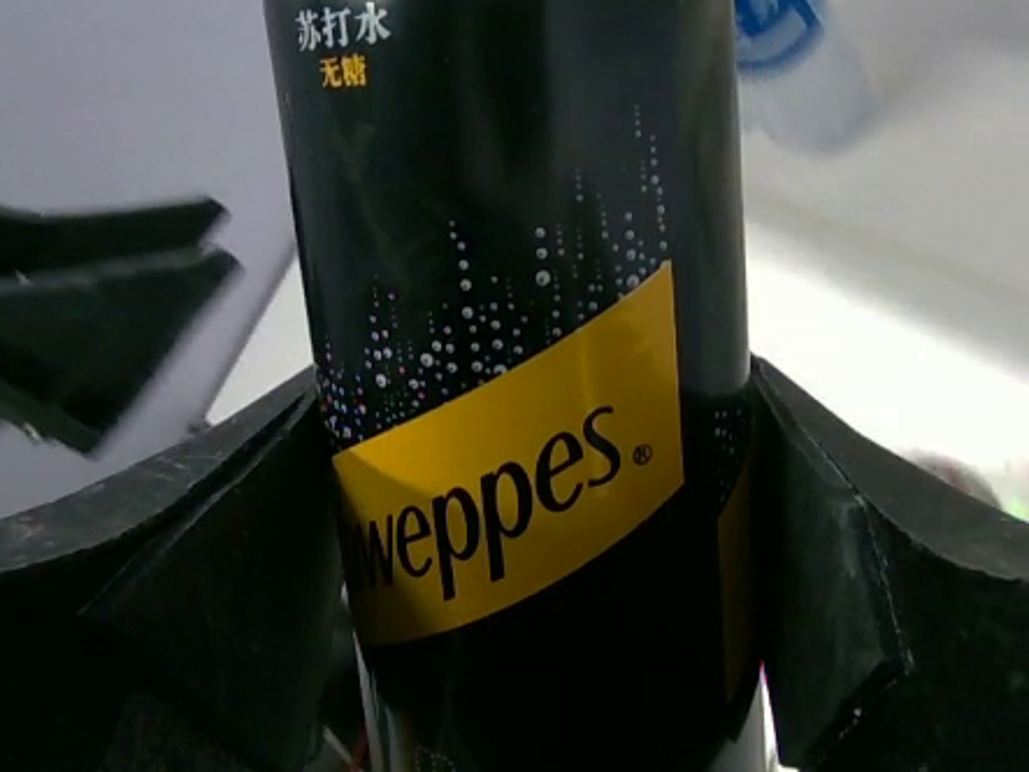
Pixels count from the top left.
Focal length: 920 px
The width of the yellow label near <479, 503> is 2.3 cm.
The distance from the black can near <500, 26> to the yellow label near <479, 503> is 5.0 cm.
Relative to the camera, the black can near <500, 26> sits at a depth of 8.9 cm.
